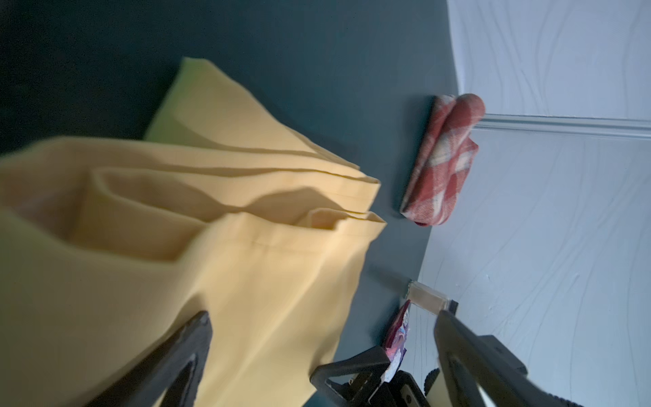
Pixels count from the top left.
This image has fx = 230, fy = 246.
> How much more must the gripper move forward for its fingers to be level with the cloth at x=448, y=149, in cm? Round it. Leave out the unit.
29
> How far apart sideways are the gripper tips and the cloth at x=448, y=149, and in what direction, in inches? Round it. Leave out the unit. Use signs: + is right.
8
